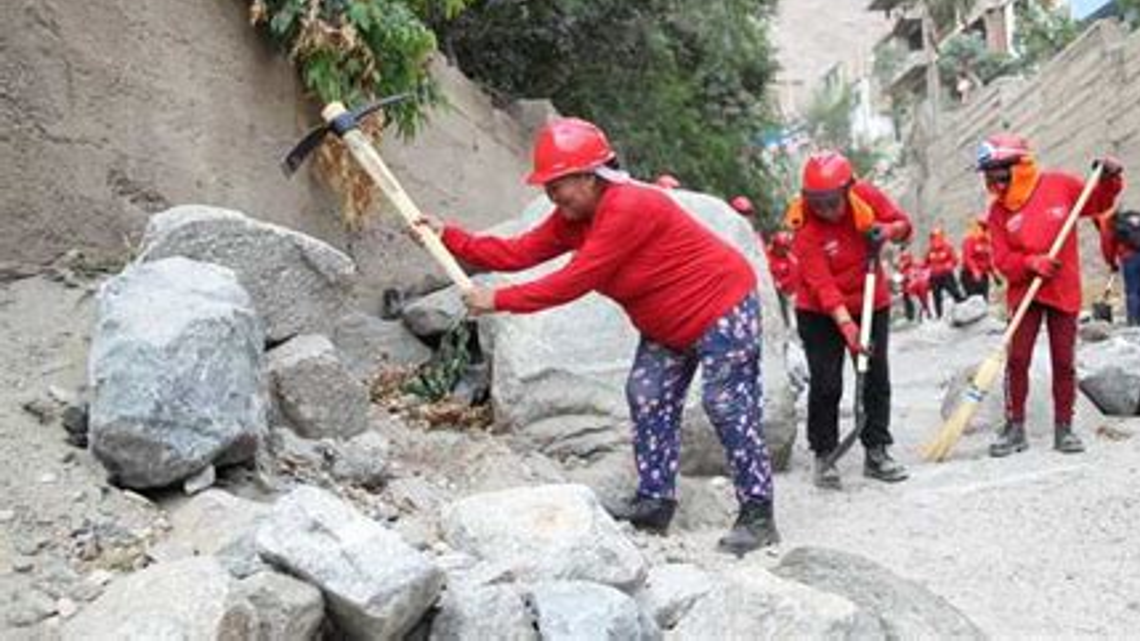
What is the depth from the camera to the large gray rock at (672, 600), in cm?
310.6
